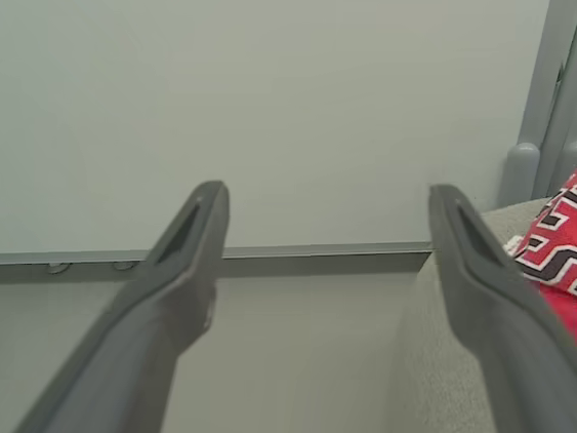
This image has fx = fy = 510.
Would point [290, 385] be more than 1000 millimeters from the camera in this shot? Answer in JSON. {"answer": false}
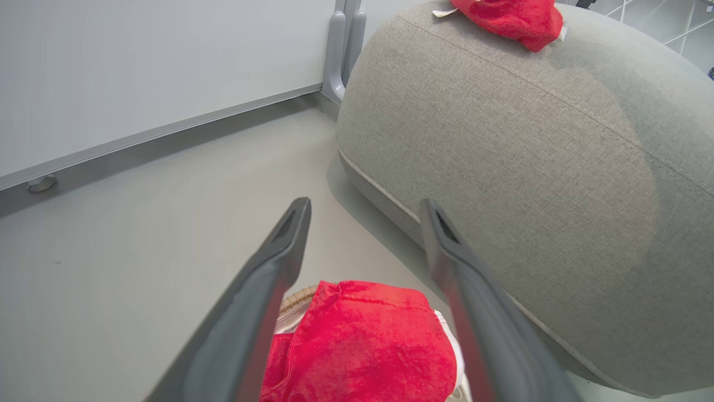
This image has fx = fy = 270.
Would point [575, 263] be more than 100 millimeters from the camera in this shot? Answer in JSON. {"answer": true}
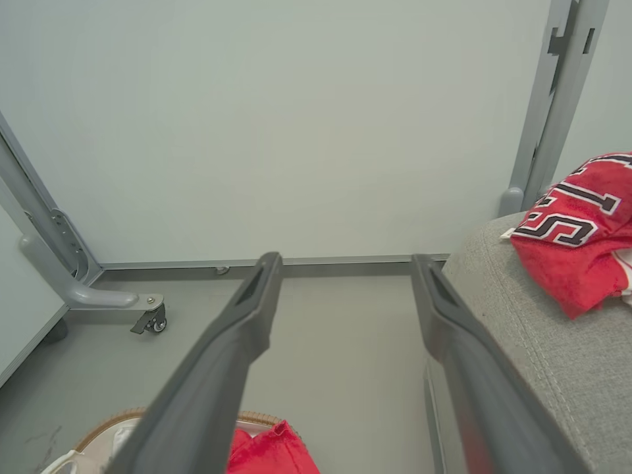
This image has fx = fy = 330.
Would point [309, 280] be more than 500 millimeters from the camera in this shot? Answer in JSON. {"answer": true}
